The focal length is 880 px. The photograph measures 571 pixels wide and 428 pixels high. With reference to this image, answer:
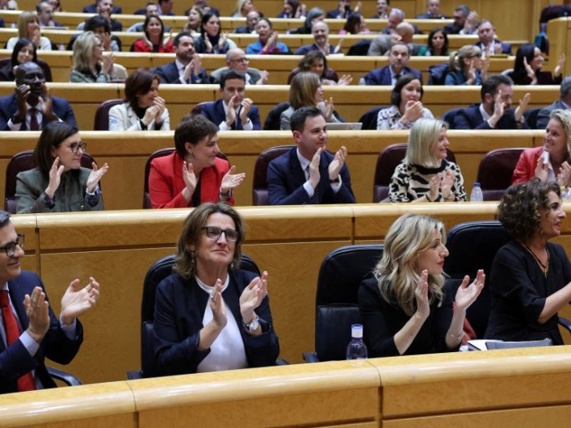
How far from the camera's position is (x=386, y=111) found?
20.2 ft

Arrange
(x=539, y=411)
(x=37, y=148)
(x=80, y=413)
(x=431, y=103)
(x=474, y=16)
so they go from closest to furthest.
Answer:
(x=80, y=413) < (x=539, y=411) < (x=37, y=148) < (x=431, y=103) < (x=474, y=16)

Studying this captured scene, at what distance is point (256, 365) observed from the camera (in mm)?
2786

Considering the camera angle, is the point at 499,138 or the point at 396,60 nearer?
the point at 499,138

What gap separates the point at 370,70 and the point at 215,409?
23.0 feet

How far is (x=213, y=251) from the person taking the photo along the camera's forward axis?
9.37 feet

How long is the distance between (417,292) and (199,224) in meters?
0.74

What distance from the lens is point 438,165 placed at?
14.6 feet

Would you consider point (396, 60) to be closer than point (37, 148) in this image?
No

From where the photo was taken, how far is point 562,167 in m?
4.55

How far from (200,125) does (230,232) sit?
143 centimetres

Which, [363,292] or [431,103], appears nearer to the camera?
[363,292]

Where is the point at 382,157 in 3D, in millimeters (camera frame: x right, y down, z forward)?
(520, -305, 4717)

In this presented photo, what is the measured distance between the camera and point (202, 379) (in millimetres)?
2046

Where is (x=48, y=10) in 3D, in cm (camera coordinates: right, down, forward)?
(-277, -238, 1017)

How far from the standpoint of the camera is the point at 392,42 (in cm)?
905

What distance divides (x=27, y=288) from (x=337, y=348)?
107 cm

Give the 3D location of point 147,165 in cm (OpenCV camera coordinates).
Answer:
(-71, -25, 448)

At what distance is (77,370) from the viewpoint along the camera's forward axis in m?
3.40

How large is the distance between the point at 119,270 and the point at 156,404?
1.50 meters

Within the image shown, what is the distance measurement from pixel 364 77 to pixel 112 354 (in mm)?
5251

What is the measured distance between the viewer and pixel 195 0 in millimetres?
12576

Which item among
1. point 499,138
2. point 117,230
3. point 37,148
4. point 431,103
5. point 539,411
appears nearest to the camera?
point 539,411
